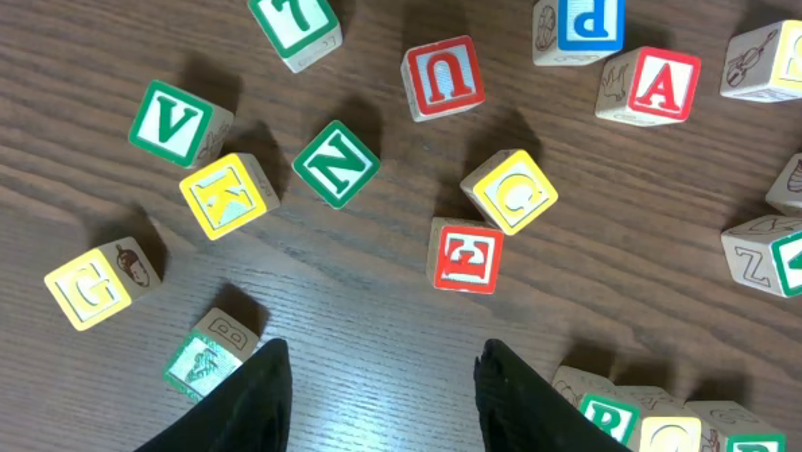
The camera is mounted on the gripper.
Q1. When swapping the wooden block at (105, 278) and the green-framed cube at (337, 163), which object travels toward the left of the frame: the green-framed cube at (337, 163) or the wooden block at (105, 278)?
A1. the green-framed cube

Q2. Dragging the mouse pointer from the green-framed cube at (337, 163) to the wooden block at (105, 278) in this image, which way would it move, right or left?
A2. left

